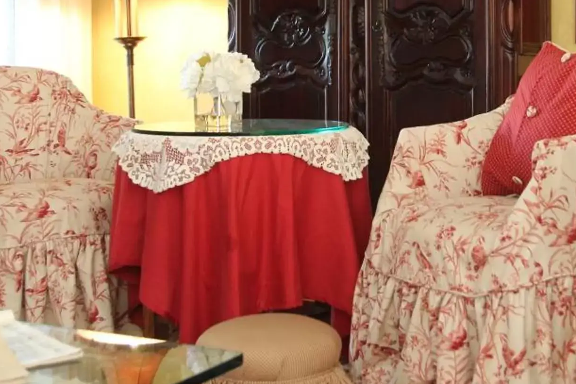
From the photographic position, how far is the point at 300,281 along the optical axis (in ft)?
10.9

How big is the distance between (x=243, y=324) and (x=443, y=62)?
6.87ft

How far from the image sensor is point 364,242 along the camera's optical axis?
3470 millimetres

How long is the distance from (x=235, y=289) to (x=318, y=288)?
255mm

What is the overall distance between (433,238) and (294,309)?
0.89 metres

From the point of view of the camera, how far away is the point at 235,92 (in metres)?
3.59

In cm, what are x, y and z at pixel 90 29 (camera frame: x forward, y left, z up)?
(611, 108, 89)

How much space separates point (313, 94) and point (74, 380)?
3.18 meters

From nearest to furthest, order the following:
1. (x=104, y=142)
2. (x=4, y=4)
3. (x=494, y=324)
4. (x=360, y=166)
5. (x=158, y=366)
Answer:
(x=158, y=366)
(x=494, y=324)
(x=360, y=166)
(x=104, y=142)
(x=4, y=4)

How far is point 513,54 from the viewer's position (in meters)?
4.32

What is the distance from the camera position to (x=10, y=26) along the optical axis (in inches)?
230

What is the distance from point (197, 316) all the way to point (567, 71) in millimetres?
1282

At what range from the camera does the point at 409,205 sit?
3021mm

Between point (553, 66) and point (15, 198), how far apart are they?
173 cm

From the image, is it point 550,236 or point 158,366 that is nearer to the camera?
point 158,366

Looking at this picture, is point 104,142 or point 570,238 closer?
point 570,238

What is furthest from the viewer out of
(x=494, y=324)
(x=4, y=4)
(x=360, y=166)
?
(x=4, y=4)

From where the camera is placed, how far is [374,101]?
4.62 meters

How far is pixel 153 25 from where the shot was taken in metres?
6.02

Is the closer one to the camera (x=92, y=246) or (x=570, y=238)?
(x=570, y=238)

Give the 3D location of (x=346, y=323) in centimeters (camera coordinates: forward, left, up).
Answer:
(340, -18, -40)

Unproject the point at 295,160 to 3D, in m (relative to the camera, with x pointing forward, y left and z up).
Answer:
(3.29, -0.02, 0.10)

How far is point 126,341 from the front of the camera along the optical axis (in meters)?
1.92
